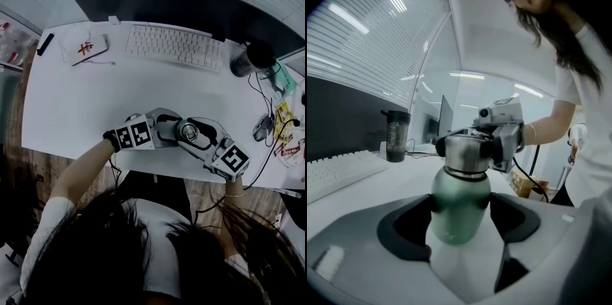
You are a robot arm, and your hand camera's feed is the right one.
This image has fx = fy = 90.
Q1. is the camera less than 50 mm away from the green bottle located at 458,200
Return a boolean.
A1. false

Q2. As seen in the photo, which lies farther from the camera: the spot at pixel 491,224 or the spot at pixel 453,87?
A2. My answer is the spot at pixel 453,87.

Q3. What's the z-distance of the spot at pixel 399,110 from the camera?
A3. 397 mm or so.

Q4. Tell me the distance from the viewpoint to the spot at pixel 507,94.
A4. Roughly 1472 mm from the viewpoint.

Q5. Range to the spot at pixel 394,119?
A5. The spot at pixel 394,119 sits about 257 mm away.

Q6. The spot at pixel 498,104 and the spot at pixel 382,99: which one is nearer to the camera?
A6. The spot at pixel 498,104 is the nearer one.

